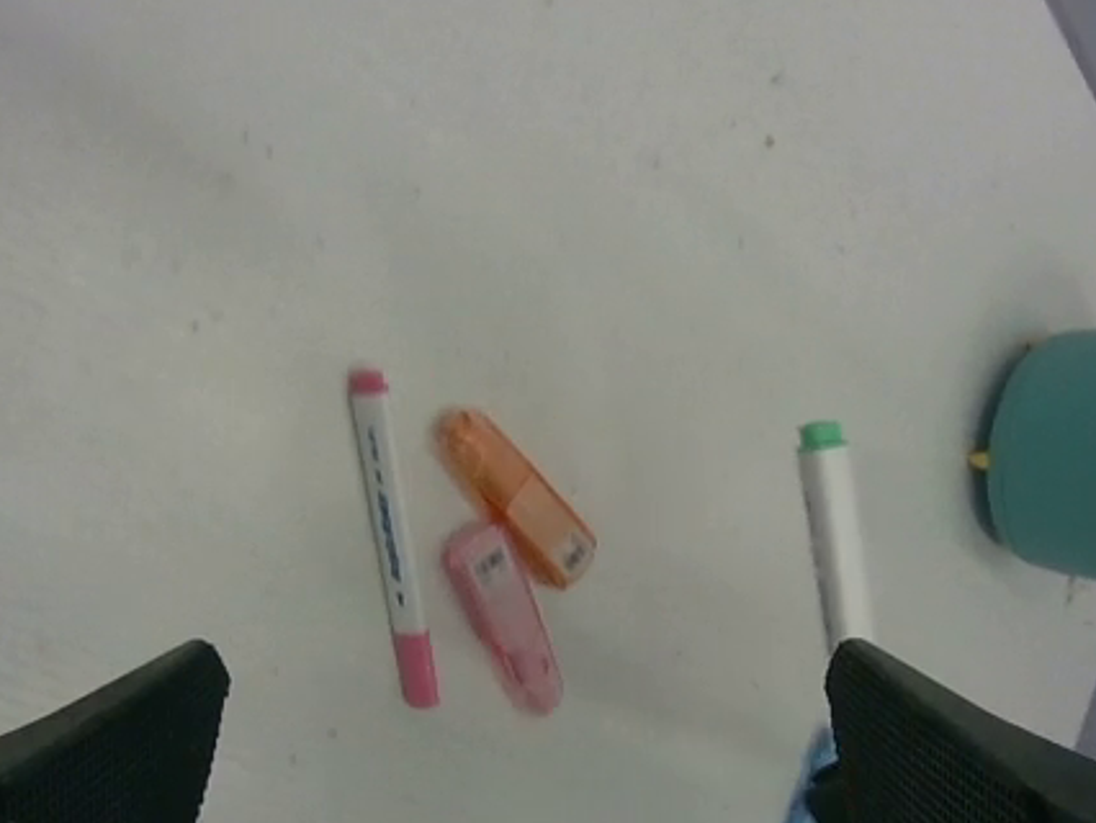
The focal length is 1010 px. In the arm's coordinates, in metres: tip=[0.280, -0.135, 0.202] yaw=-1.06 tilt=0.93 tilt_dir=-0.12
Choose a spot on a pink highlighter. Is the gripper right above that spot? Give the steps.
Pink highlighter: pixel (502, 615)
Where the gripper would land: (125, 560)
Offset right in the picture ≈ 0.131 m
Offset up in the picture ≈ -0.031 m
Picture right, in the arm's axes = (cos(yaw), sin(yaw)) = (cos(-1.06), sin(-1.06)) = (0.489, -0.872)
Picture up, in the arm's axes = (-sin(yaw), cos(yaw)) = (0.872, 0.489)
Move = offset right × picture right + offset up × picture up = 0.131 × (0.489, -0.872) + (-0.031) × (0.872, 0.489) = (0.037, -0.129) m
New position = tip + move = (0.280, -0.135) + (0.037, -0.129) = (0.317, -0.264) m
Distance to move = √(0.037² + (-0.129)²) = 0.134 m
Lined up (within 0.02 m)? 0.134 ≥ 0.02, so no
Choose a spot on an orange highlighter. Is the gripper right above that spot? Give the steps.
Orange highlighter: pixel (515, 495)
Where the gripper would land: (125, 560)
Offset right in the picture ≈ 0.135 m
Offset up in the picture ≈ 0.014 m
Picture right, in the arm's axes = (cos(yaw), sin(yaw)) = (cos(-1.06), sin(-1.06)) = (0.489, -0.872)
Picture up, in the arm's axes = (-sin(yaw), cos(yaw)) = (0.872, 0.489)
Move = offset right × picture right + offset up × picture up = 0.135 × (0.489, -0.872) + 0.014 × (0.872, 0.489) = (0.078, -0.111) m
New position = tip + move = (0.280, -0.135) + (0.078, -0.111) = (0.358, -0.246) m
Distance to move = √(0.078² + (-0.111)²) = 0.136 m
Lined up (within 0.02 m)? 0.136 ≥ 0.02, so no
